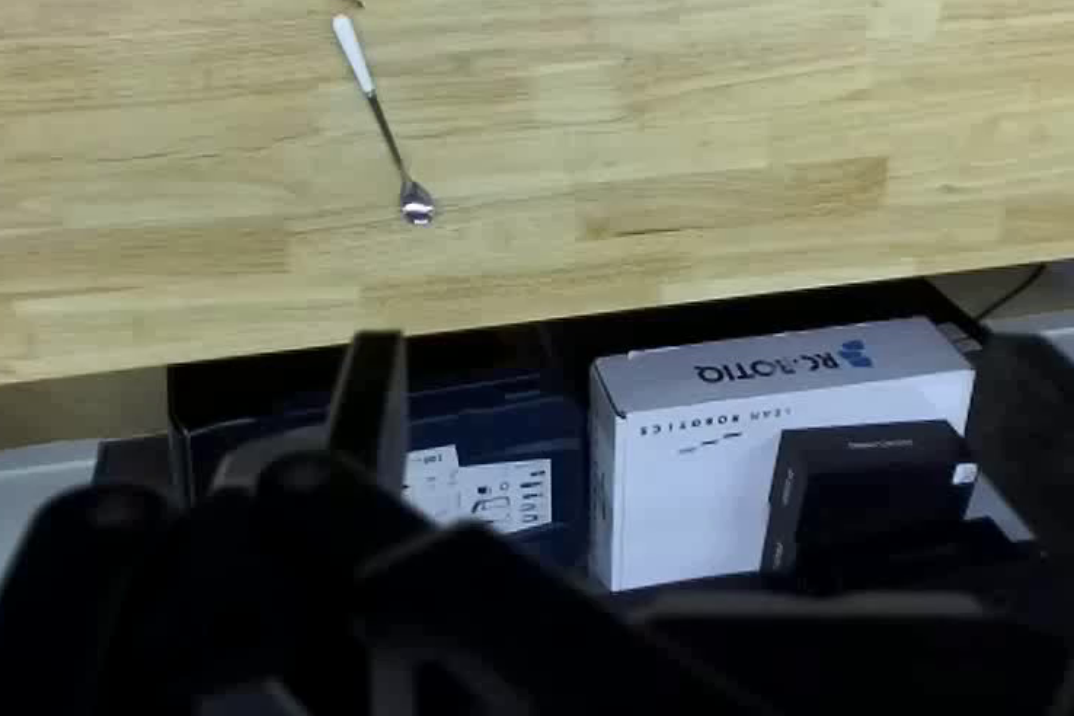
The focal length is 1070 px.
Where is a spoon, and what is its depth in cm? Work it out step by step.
Position in the image: (418, 205)
Edges: (332, 21), (425, 225)
Apparent size = √((425 - 332)² + (225 - 21)²) = 224 px
True size ≈ 17.0 cm
Distance = focal length · true size / apparent size = 1070 · 17.0 / 224 = 81.2 cm
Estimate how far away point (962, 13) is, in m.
0.862
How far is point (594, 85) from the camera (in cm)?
82.5
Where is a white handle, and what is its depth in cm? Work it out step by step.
Position in the image: (341, 24)
Edges: (338, 16), (370, 93)
Apparent size = √((370 - 338)² + (93 - 16)²) = 83 px
True size ≈ 5.9 cm
Distance = focal length · true size / apparent size = 1070 · 5.9 / 83 = 76.1 cm
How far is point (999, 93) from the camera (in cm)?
90.1
